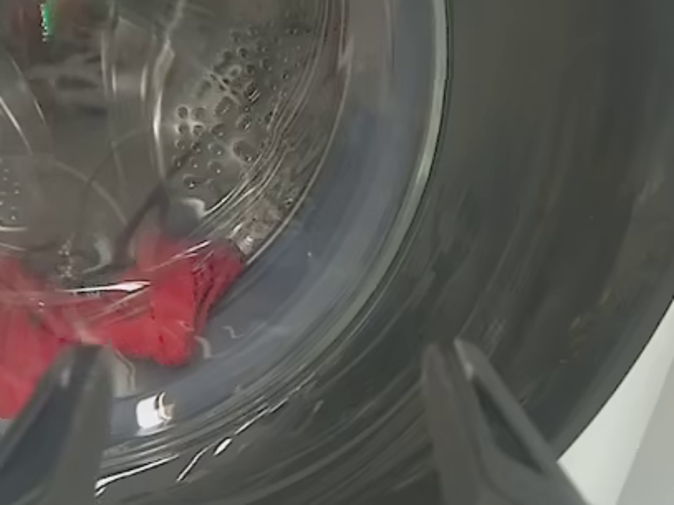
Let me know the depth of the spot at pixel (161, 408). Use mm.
342 millimeters
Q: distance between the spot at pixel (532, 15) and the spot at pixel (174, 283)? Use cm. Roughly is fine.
20 centimeters
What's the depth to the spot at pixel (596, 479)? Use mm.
404 millimeters
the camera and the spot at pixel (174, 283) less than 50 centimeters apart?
yes
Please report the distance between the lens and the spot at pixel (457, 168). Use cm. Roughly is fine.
30 centimeters
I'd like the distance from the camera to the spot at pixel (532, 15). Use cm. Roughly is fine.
27 centimeters
